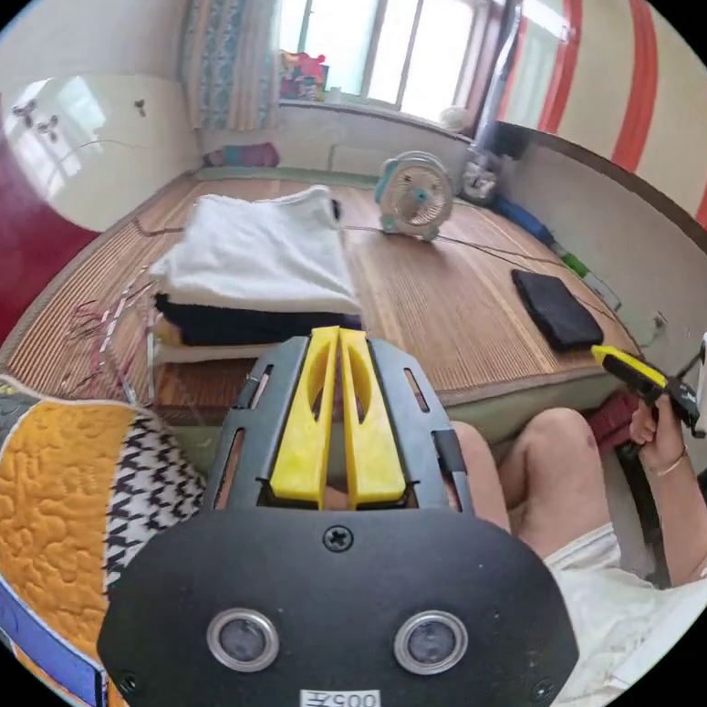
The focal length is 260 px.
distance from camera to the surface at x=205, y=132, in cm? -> 110.1 centimetres
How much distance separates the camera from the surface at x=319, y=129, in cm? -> 128.6 centimetres
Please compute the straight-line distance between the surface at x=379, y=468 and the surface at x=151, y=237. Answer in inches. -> 40.6 inches
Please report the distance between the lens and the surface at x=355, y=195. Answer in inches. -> 46.8 inches
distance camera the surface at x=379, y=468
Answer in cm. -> 6.9 centimetres
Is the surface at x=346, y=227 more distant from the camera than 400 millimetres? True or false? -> True
